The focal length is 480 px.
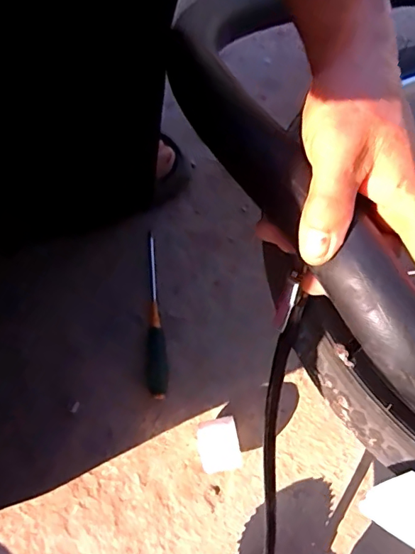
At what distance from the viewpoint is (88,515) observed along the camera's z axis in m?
0.53

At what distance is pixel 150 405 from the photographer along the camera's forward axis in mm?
577

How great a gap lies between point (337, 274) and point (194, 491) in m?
0.38

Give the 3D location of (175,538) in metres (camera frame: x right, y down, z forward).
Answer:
(-0.037, 0.303, 0.517)

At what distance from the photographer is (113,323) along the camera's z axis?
2.002 feet

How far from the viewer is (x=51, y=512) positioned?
1.757ft

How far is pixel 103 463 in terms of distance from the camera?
55.0cm

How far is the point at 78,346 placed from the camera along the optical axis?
60.9cm

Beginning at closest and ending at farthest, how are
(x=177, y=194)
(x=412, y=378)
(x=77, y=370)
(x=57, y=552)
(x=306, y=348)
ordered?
1. (x=412, y=378)
2. (x=306, y=348)
3. (x=57, y=552)
4. (x=77, y=370)
5. (x=177, y=194)

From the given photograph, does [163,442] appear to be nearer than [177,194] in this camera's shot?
Yes

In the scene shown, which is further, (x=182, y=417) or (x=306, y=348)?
(x=182, y=417)

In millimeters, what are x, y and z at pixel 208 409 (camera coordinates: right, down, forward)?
(2, 165, 571)

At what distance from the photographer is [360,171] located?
26.0 cm

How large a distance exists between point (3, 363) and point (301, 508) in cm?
39.7

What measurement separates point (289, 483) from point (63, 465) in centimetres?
26.5

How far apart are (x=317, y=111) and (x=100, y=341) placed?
0.43 m

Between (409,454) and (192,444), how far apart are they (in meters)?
0.32

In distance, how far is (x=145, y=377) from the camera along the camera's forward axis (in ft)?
1.93

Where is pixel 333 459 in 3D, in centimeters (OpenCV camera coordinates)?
(15.1, 22.2, 54.0)

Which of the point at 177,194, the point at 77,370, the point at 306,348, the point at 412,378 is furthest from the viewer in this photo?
the point at 177,194

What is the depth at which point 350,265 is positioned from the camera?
26.5 centimetres

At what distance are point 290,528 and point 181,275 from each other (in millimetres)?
337

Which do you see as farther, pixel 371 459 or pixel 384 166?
pixel 371 459
